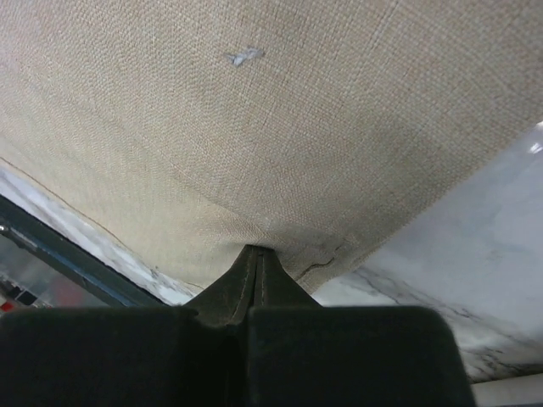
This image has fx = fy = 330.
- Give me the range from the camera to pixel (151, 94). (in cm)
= 11.4
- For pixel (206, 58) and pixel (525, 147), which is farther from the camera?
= pixel (206, 58)
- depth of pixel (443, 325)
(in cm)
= 3.3
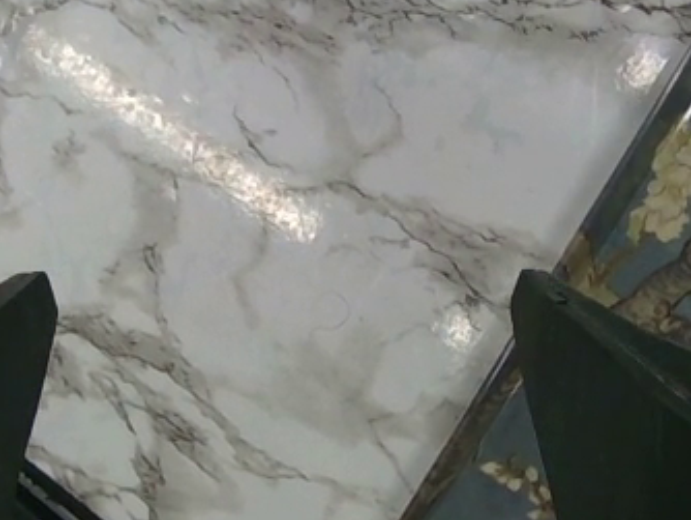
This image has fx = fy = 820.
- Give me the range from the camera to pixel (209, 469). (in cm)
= 36.6
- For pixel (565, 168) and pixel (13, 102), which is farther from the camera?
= pixel (13, 102)
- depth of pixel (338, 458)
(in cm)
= 34.9
